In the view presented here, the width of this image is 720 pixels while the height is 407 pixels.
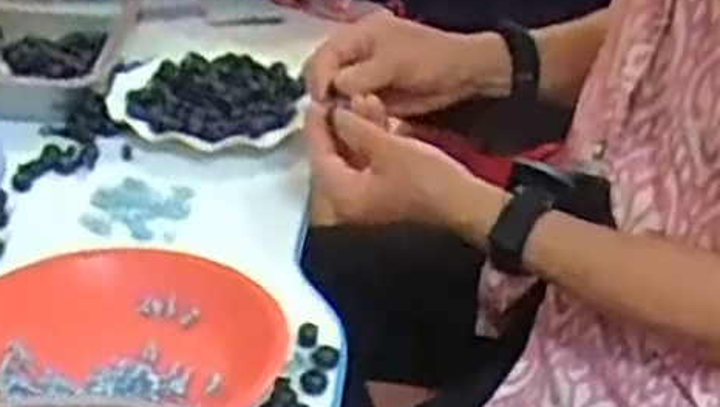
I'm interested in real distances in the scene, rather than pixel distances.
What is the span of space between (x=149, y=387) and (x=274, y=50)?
0.687 metres

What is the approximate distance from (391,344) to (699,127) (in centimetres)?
41.7

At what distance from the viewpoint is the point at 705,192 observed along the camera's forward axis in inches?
29.00

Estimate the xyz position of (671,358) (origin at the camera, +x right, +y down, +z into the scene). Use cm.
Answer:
(20.8, 10.3, 75.9)

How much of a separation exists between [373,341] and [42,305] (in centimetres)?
42.9

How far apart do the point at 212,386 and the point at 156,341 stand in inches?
3.14

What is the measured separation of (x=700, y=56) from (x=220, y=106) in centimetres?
43.1

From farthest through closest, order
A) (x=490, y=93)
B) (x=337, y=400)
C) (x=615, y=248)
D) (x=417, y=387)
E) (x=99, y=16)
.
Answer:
1. (x=99, y=16)
2. (x=417, y=387)
3. (x=490, y=93)
4. (x=615, y=248)
5. (x=337, y=400)

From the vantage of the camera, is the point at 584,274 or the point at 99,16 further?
the point at 99,16

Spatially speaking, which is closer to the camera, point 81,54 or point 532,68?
point 532,68

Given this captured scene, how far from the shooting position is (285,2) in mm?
1300

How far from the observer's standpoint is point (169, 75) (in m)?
0.988

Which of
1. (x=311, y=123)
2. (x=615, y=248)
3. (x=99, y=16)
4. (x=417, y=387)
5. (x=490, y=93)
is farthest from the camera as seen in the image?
(x=99, y=16)

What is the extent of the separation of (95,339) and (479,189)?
0.266 metres

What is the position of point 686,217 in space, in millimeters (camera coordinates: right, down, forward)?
(216, 9, 756)

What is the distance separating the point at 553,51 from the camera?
972 millimetres

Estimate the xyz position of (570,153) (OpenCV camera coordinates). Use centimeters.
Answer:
(16.0, -3.7, 86.7)

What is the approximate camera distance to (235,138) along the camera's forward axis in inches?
36.01

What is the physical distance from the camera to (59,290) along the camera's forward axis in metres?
0.691

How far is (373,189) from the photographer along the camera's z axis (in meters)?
0.796

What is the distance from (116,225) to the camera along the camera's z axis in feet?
2.698

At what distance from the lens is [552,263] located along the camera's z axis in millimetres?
733

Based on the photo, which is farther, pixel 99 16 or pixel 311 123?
pixel 99 16
